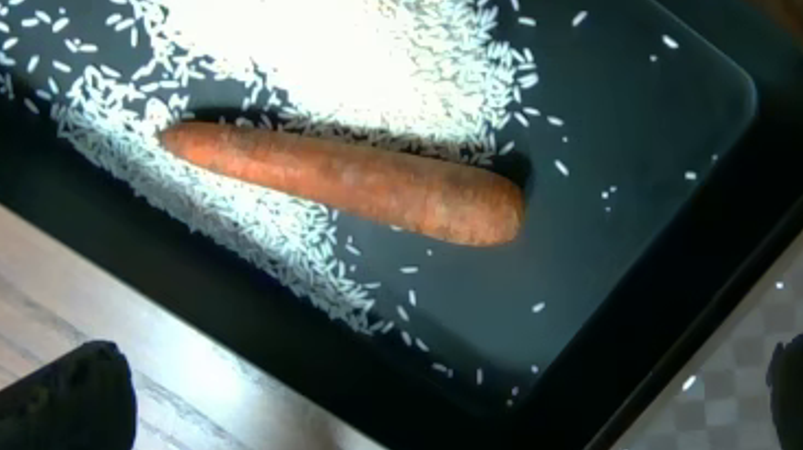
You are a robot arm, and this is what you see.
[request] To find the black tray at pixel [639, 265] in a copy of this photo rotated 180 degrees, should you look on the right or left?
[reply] left
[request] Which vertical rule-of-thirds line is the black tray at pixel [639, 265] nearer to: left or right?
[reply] right
